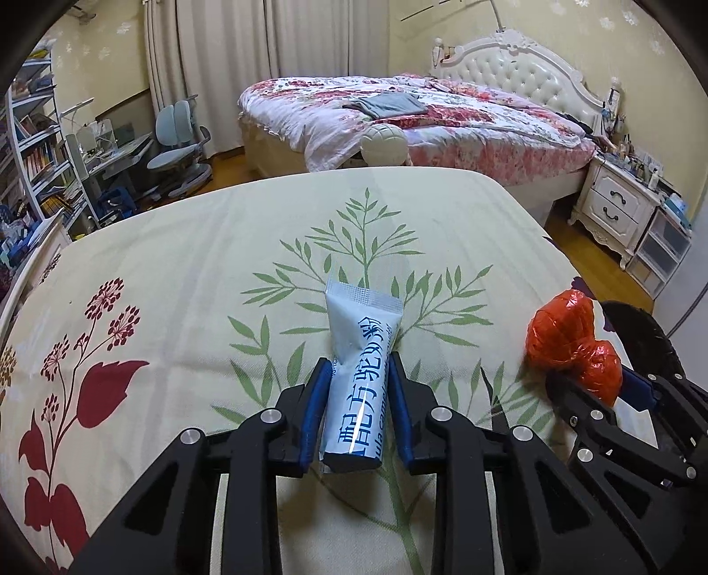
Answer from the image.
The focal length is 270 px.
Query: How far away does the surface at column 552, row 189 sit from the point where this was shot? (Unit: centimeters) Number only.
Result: 98.4
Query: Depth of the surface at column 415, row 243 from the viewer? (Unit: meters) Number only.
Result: 0.201
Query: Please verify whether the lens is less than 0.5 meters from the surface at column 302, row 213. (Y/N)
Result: Y
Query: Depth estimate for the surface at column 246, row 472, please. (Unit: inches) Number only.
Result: 2.0
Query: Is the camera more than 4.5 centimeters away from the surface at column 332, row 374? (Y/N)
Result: Y
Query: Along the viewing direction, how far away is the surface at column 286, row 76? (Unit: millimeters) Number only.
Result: 1897
